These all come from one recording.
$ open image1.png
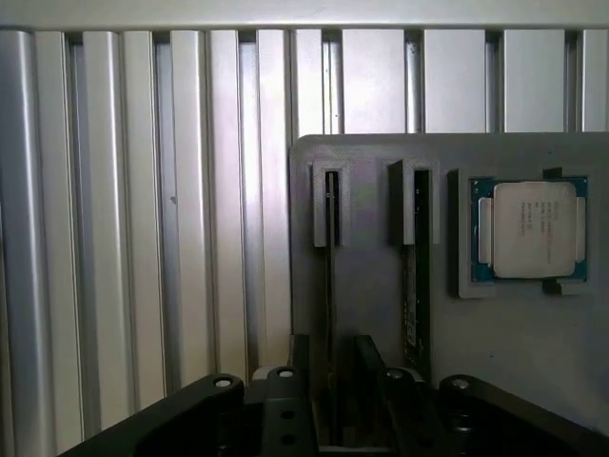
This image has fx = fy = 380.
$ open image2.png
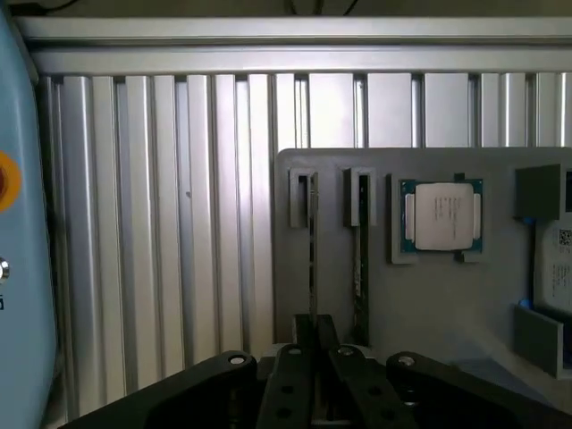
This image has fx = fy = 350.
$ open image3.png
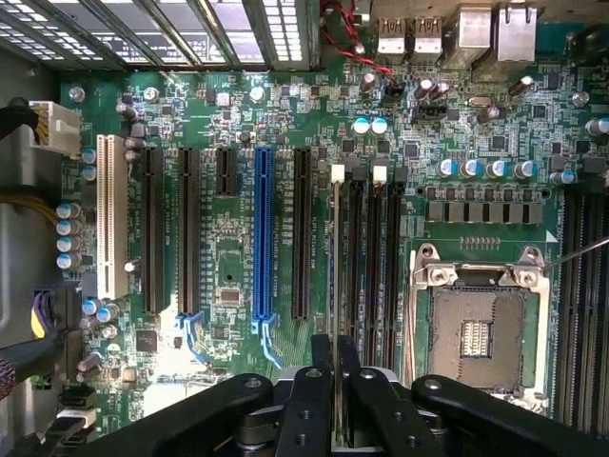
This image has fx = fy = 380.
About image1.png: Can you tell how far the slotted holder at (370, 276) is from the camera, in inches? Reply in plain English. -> I'd estimate 6.9 in.
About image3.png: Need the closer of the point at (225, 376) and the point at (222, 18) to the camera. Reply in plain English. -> The point at (222, 18) is in front.
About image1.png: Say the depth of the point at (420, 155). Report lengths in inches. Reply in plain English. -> Maybe 6.9 in.
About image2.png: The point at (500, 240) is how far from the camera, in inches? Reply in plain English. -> Somewhere near 9.3 in.
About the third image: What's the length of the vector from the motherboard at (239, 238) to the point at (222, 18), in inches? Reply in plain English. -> The distance is about 4.2 in.
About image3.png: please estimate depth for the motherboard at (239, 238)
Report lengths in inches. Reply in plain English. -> The camera is 8.1 in from the motherboard at (239, 238).
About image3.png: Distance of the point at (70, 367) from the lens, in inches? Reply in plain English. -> That's 7.9 in.
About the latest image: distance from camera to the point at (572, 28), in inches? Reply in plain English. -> Its depth is about 7.2 in.
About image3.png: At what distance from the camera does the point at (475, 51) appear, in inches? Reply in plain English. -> Maybe 6.8 in.
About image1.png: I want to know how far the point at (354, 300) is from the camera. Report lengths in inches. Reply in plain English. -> About 6.9 in from the camera.
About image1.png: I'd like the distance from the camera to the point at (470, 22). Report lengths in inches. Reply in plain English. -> The camera is 7.1 in from the point at (470, 22).
